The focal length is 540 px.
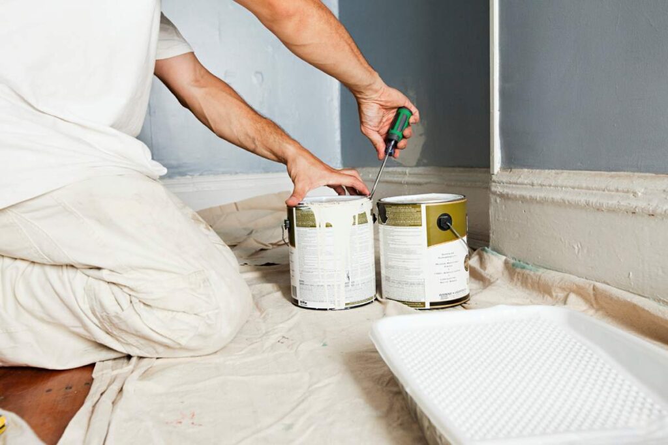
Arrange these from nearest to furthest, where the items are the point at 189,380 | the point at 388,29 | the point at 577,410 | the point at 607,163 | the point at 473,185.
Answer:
the point at 577,410, the point at 189,380, the point at 607,163, the point at 473,185, the point at 388,29

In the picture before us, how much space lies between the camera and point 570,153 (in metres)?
1.07

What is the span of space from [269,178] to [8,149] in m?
1.49

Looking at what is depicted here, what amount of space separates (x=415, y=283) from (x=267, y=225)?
39.5 inches

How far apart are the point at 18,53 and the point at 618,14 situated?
3.25ft

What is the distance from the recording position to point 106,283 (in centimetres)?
84

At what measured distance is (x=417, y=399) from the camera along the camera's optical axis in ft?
1.83

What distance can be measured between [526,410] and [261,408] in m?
0.33

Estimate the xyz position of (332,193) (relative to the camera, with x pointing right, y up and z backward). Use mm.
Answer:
(-7, 116, -2178)

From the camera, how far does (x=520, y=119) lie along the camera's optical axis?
1.19 meters

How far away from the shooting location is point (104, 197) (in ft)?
2.74

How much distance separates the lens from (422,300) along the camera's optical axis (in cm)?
102

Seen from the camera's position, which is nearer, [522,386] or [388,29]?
[522,386]

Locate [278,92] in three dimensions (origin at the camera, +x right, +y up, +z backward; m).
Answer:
(-0.23, 0.55, -2.25)

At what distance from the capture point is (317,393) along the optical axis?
73 centimetres

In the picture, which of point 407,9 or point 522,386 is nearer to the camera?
point 522,386

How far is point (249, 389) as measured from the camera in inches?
29.6

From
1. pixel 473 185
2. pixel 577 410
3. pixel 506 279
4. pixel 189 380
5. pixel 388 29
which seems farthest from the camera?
pixel 388 29

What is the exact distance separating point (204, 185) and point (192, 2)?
27.7 inches

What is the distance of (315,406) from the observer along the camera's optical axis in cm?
69

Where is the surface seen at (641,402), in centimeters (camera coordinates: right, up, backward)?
(33, -19, -57)

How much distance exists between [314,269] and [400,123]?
39cm

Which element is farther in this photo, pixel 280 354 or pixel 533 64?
pixel 533 64
